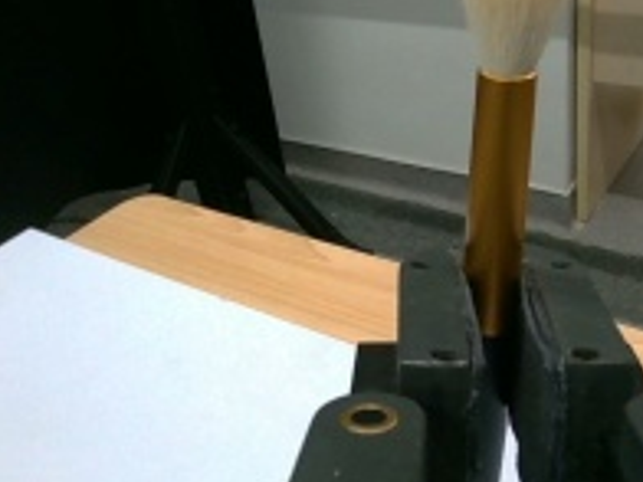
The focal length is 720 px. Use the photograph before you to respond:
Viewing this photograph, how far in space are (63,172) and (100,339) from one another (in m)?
0.94

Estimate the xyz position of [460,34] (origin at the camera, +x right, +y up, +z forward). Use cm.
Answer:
(27.9, 41.0, 140.3)

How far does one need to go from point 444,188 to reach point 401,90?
24.5cm

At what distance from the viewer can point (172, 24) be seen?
4.452ft

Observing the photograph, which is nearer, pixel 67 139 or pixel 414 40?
pixel 67 139

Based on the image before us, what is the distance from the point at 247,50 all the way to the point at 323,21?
0.694 feet

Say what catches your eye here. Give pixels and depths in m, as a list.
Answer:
- brush (503,116): 0.088 m

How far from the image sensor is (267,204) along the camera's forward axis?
1780mm

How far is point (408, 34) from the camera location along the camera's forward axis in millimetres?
1471

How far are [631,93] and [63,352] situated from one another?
146.2 cm

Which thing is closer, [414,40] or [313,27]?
[414,40]

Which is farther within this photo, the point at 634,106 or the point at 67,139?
the point at 634,106

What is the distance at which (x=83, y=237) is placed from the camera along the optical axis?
0.58 metres

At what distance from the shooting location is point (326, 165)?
1830mm

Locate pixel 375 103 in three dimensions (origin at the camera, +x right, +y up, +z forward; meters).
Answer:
(0.126, 0.310, 1.616)

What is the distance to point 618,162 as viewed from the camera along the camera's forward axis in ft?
5.25

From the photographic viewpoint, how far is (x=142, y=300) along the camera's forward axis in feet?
1.52

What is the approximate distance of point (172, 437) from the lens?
0.36m
